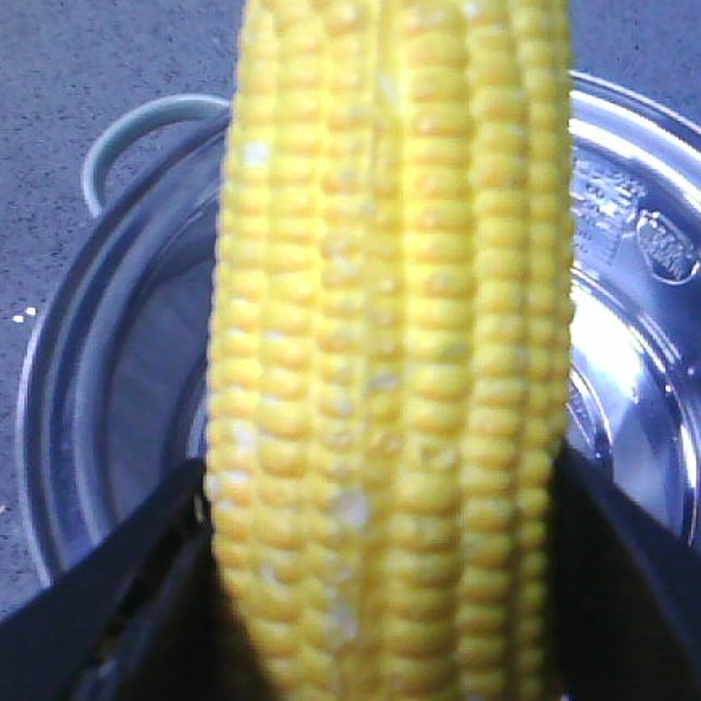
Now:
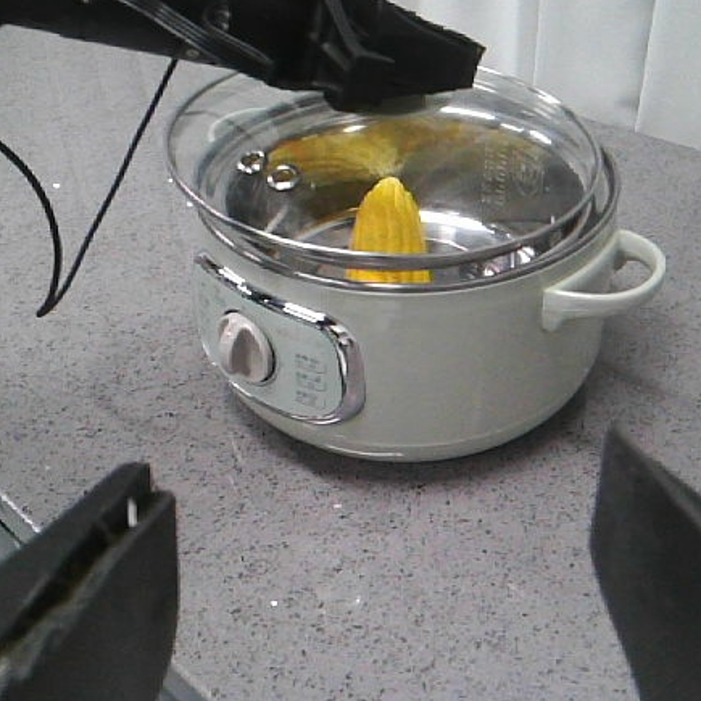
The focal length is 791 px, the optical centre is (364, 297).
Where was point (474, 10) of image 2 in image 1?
out of view
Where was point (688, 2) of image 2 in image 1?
out of view
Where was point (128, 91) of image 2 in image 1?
out of view
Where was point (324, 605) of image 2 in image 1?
out of view
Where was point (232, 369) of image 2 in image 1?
out of view
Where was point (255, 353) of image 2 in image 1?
out of view
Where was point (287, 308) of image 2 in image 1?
out of view
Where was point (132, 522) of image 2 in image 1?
on the gripper
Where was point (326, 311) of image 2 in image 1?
out of view
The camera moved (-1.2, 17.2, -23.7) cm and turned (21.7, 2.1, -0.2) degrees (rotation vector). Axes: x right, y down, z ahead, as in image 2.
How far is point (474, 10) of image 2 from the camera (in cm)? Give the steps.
In image 1: out of view, so can't triangulate
Estimated depth: about 83.9 cm
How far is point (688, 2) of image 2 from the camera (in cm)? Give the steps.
In image 1: out of view, so can't triangulate
Estimated depth: about 68.0 cm
